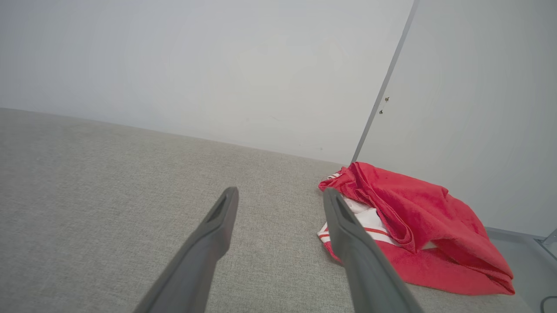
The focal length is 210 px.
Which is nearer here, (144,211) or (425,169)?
(144,211)

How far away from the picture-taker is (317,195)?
1.050ft

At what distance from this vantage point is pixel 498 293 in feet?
0.75

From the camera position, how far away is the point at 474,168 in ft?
2.20

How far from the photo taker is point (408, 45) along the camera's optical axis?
1.727 ft

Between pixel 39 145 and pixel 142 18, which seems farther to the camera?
pixel 142 18

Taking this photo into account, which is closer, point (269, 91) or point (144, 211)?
point (144, 211)

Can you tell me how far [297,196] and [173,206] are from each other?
161 millimetres

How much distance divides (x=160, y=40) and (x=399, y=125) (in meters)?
0.68

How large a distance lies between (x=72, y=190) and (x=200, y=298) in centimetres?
28.6

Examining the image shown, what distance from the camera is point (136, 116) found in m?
0.60

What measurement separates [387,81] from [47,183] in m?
0.67

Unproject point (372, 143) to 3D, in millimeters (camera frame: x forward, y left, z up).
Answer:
(664, -293, 40)

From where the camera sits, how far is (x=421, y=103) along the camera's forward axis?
1.952 feet

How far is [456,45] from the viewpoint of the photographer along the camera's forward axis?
52.0 centimetres

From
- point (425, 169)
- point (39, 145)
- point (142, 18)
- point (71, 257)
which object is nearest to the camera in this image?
point (71, 257)

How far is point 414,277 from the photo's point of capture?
225 millimetres

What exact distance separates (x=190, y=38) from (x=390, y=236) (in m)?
0.56

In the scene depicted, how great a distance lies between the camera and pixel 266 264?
212 millimetres

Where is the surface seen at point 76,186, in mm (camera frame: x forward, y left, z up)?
(256, 246, -36)

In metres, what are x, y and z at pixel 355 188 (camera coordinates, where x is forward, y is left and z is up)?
(0.304, -0.110, -0.045)

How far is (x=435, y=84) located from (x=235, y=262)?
0.66 metres

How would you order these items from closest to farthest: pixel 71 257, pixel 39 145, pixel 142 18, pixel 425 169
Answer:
pixel 71 257 < pixel 39 145 < pixel 142 18 < pixel 425 169
